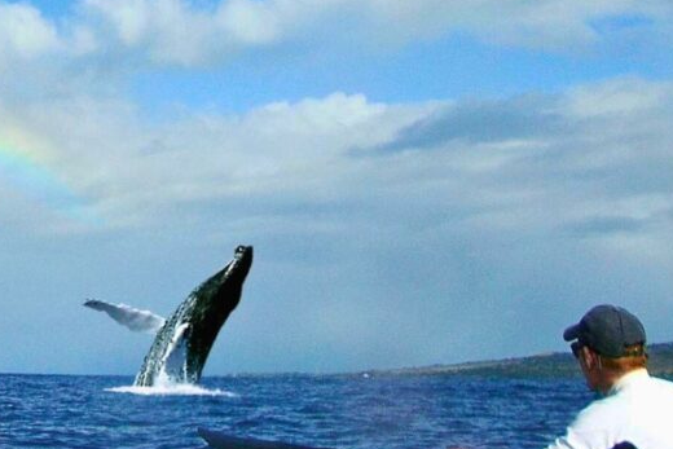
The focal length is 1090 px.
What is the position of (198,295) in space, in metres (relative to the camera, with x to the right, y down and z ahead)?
(-3.95, 2.05, 31.34)

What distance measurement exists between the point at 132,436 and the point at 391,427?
273 inches

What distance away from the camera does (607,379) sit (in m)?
6.53

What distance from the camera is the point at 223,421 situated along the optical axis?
22549mm

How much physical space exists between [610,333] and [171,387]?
28795mm

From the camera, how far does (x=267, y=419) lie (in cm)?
2407

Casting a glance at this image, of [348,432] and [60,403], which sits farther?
[60,403]

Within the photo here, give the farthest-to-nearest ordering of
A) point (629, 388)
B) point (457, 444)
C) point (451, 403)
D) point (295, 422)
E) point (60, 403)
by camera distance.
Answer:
point (451, 403)
point (60, 403)
point (295, 422)
point (457, 444)
point (629, 388)

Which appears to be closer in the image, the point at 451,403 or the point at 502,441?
the point at 502,441

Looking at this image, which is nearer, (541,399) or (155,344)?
(155,344)

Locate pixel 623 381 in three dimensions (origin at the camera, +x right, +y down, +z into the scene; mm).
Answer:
(1692, 925, 6430)

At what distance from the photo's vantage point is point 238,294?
31653mm

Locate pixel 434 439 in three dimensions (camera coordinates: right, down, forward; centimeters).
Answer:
(178, 391, 1977)

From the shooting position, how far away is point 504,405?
35.2 meters

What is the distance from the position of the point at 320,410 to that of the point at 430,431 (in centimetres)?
771

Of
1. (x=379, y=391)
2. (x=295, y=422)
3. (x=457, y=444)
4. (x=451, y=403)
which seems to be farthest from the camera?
(x=379, y=391)

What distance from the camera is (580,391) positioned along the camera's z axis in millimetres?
58733

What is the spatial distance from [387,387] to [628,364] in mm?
57647

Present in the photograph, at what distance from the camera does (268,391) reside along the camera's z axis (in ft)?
155

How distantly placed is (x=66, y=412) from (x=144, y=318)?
879 cm

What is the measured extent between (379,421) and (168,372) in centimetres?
1055

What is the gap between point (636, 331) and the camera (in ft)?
21.2

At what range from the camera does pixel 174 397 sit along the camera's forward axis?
30682 mm
